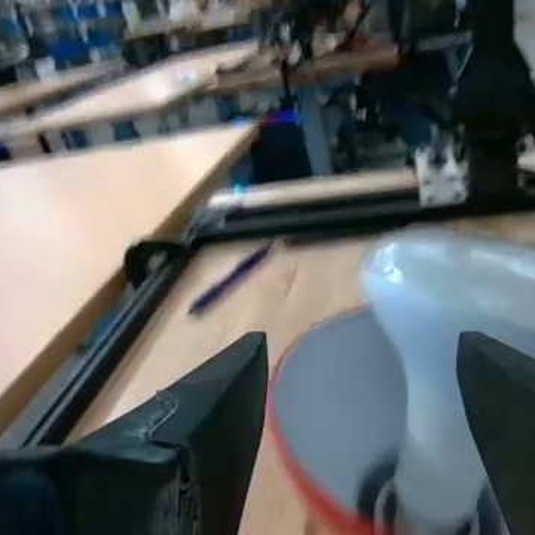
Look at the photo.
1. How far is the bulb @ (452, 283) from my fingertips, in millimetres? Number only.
32
